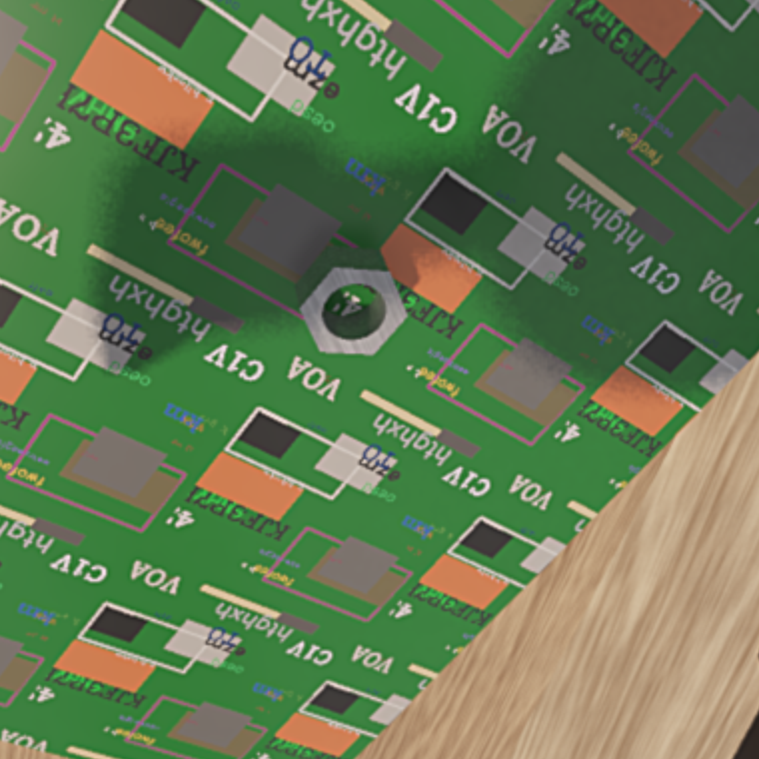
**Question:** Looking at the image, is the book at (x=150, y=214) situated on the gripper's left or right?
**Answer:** left

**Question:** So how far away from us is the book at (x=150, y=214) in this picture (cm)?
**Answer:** 16.2

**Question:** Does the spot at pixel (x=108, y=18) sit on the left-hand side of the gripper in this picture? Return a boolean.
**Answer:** true

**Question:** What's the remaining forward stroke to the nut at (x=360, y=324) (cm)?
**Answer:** 6.0

